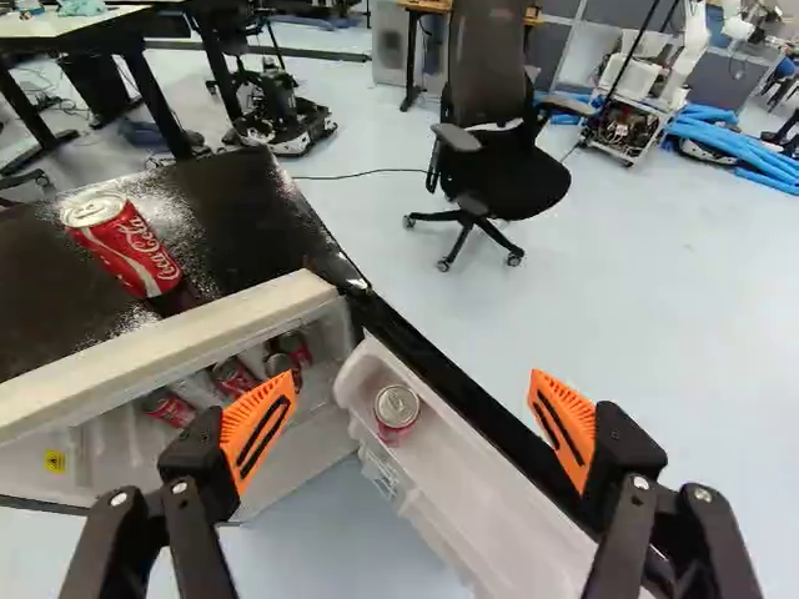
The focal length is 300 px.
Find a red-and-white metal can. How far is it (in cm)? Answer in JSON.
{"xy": [104, 221], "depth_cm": 25.6}
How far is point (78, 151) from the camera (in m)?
1.96
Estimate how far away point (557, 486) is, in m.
0.27
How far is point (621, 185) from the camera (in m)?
2.14
